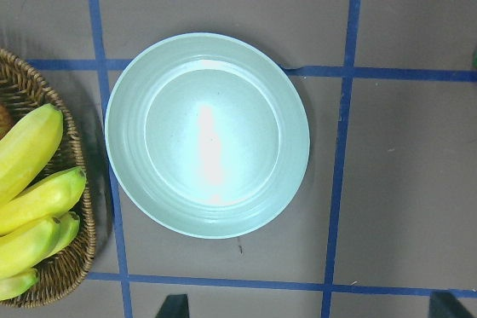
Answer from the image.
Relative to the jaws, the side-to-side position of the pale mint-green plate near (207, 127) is 3.5 in left.
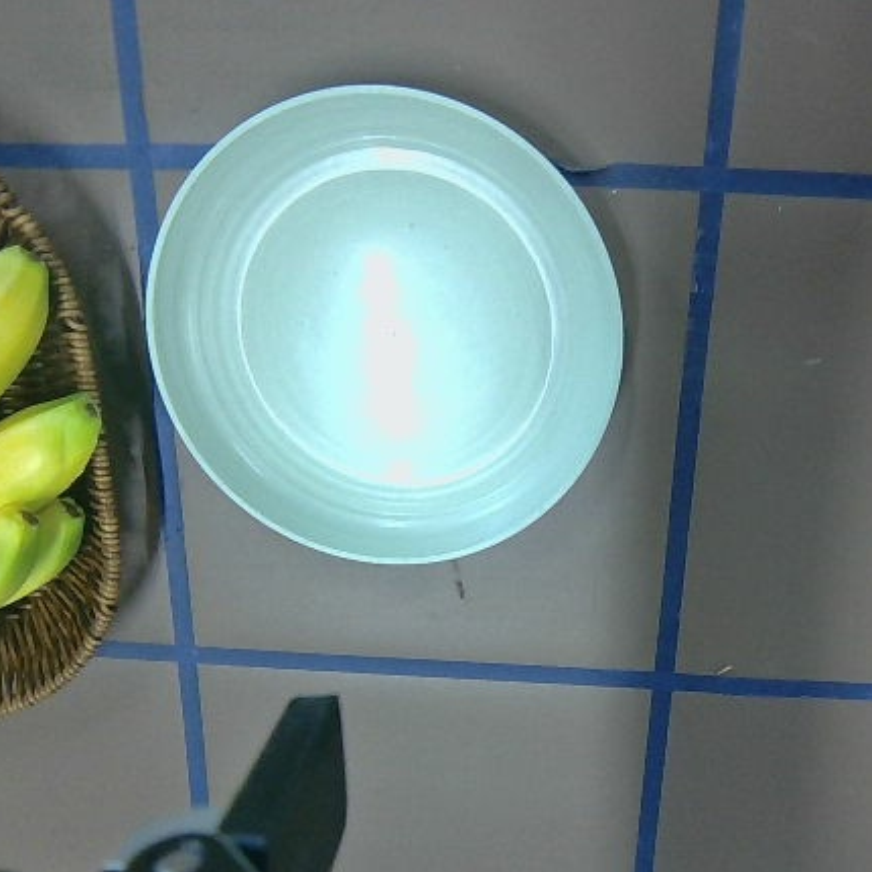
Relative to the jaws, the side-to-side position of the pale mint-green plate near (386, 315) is 3.6 in left.
